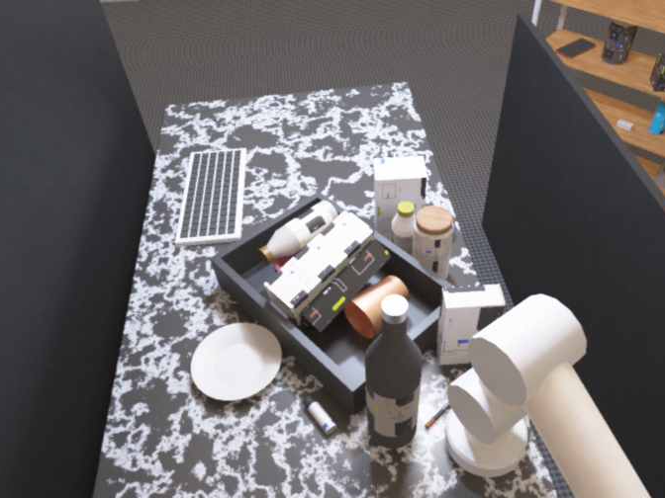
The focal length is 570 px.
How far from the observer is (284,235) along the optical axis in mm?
1036

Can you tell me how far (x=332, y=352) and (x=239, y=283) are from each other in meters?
0.201

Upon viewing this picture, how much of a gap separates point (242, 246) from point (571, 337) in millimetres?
634

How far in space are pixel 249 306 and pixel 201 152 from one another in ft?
1.687

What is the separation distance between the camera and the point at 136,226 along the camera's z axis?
1.423 m

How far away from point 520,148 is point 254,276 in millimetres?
870

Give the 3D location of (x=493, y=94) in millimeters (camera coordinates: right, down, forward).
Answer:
(741, -714, 2598)

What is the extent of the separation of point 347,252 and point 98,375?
537mm

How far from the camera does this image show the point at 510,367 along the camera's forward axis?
1.965 feet

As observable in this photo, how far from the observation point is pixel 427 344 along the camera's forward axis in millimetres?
951

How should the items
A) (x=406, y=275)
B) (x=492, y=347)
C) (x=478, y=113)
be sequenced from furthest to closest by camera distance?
(x=478, y=113) → (x=406, y=275) → (x=492, y=347)

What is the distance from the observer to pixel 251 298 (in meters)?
0.982

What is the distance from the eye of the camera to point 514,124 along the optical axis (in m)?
1.581

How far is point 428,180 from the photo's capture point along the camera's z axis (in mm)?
1274

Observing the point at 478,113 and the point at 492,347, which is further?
the point at 478,113

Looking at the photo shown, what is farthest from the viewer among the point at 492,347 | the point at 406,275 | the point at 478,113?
the point at 478,113

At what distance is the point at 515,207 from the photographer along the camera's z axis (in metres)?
1.650

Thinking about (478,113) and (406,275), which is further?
(478,113)

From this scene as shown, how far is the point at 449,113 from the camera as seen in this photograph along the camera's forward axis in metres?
2.514

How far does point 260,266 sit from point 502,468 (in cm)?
57.4

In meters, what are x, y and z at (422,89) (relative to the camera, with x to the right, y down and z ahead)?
(0.421, -0.750, 2.662)

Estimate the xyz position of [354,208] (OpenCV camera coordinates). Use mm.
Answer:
(48, -86, 1224)
